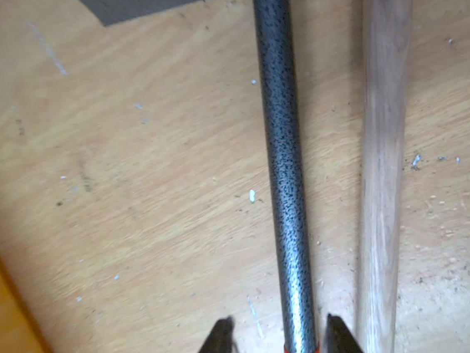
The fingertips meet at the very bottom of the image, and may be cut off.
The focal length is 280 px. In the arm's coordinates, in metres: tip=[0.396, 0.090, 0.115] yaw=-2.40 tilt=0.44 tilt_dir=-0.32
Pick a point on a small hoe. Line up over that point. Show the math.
Small hoe: at (283, 141)
Spot straight below the gripper: (303, 250)
Gap right in the image: about -0.012 m
Gap up in the image: about 0.062 m
Image right, in the arm's axes = (cos(yaw), sin(yaw)) = (cos(-2.40), sin(-2.40)) = (-0.737, -0.675)
Image up, in the arm's axes = (-sin(yaw), cos(yaw)) = (0.675, -0.737)
Move = gap right * image right + gap up * image up = -0.012 * (-0.737, -0.675) + 0.062 * (0.675, -0.737) = (0.051, -0.038) m
Goal = tip + move = (0.396, 0.090) + (0.051, -0.038) = (0.447, 0.052) m
Distance to move = sqrt(0.051^2 + (-0.038)^2) = 0.064 m
Lined up before the move (within 0.02 m)? 0.064 >= 0.02, so no
